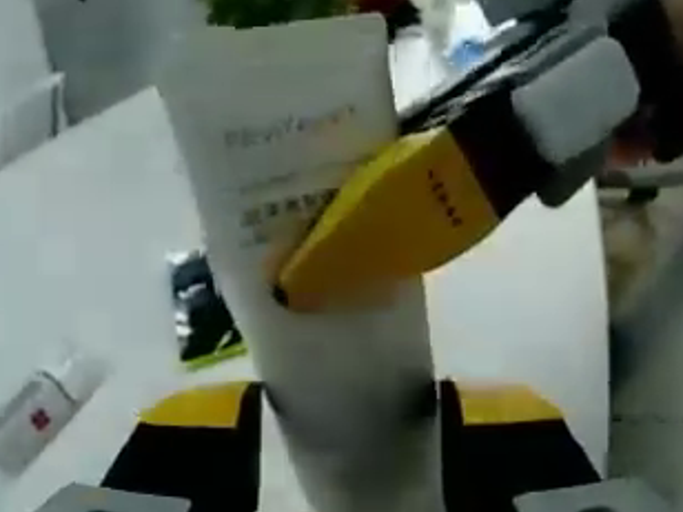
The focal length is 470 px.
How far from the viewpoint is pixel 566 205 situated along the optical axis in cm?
39.1

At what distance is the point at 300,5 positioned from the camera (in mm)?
848

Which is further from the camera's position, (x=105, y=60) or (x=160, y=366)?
(x=105, y=60)

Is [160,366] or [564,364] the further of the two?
[160,366]

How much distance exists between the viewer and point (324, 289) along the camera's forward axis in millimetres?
98

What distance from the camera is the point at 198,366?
31.8 centimetres

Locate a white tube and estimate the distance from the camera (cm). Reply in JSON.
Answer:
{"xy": [344, 386], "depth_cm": 11.1}

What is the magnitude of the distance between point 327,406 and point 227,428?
0.031 m

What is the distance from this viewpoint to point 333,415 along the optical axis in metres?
0.112

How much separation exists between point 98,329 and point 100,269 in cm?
10.5

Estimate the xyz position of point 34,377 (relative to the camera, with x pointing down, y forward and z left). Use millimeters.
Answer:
(98, 284, 221)

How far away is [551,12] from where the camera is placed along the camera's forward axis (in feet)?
0.427

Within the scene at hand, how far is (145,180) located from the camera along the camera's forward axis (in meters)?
0.635

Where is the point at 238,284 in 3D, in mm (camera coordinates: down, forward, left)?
(7, 104, 23)

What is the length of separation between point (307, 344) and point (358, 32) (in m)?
0.071

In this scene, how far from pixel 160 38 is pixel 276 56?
2.909 metres

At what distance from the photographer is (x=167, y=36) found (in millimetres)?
2463

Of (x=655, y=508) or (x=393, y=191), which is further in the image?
(x=393, y=191)
